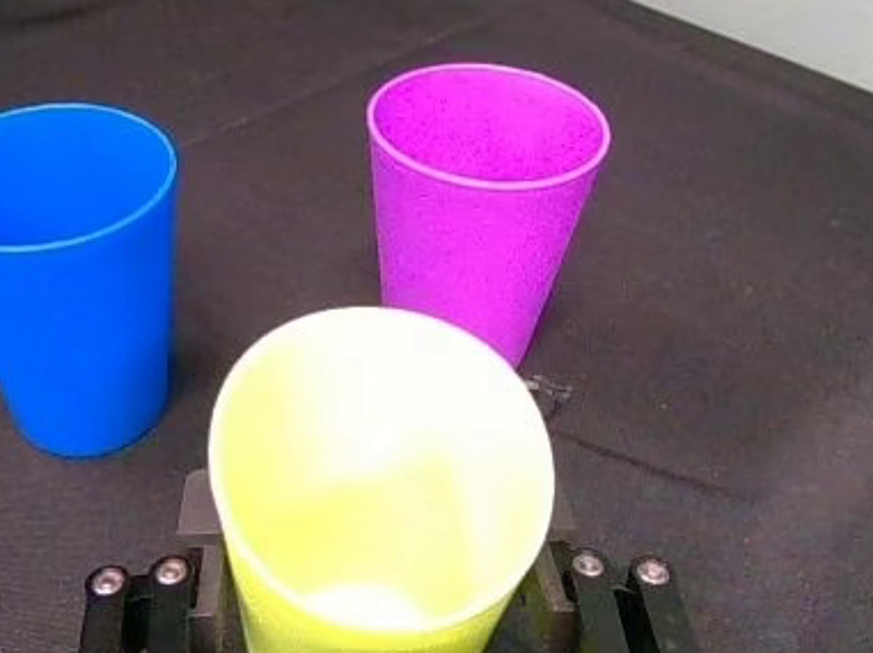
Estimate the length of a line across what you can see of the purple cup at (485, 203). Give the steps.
Real size ≈ 5.7 cm
Edges: (369, 157), (571, 238)
Apparent size = √((571 - 369)² + (238 - 157)²) = 218 px
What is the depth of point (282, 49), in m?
0.449
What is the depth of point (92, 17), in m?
0.477
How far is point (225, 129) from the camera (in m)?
0.391
